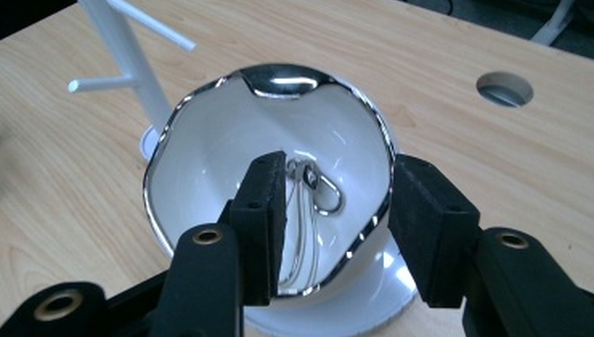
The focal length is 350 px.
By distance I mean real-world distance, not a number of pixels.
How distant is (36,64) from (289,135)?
37.2cm

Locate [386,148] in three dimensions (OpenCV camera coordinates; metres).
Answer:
(0.043, -0.010, 0.168)

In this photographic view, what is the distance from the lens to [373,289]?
0.691 ft

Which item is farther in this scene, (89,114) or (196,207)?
(89,114)

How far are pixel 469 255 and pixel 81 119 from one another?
1.261 feet

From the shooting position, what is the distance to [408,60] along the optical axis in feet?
1.164

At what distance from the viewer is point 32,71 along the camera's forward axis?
41.5 centimetres

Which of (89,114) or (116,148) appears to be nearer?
(116,148)

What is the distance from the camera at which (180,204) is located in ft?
0.663

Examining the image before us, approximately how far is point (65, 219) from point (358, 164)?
0.784 feet

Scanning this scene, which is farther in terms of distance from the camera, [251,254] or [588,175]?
[588,175]

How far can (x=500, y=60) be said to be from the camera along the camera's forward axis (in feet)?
1.120

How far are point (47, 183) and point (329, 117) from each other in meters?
0.262

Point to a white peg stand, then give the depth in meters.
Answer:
(122, 50), 0.228 meters

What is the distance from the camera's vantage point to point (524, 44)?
35.1 centimetres

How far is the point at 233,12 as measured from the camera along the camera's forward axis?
44.6 cm

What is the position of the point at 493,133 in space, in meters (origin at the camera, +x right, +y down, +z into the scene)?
(0.167, -0.029, 0.288)

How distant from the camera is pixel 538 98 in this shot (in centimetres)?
30.6
